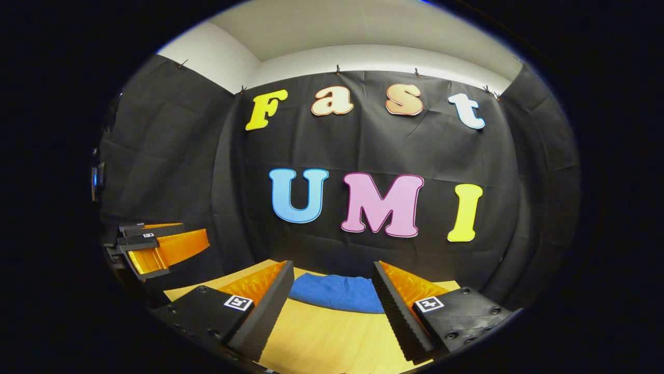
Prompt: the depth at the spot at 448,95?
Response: 62.5 cm

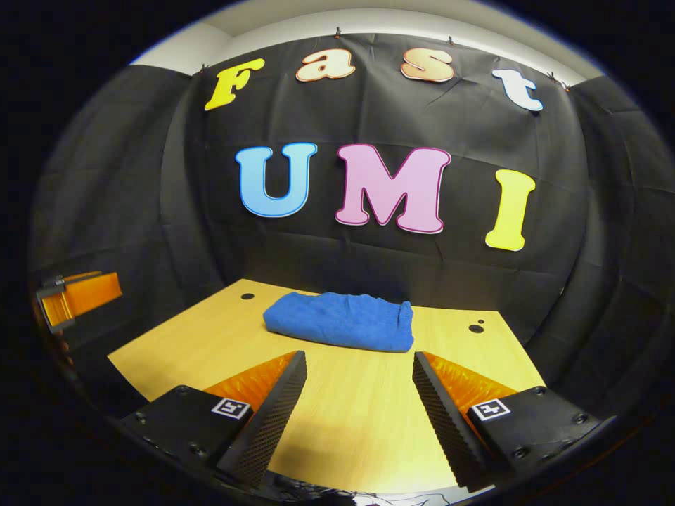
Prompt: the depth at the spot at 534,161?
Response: 48.4 cm

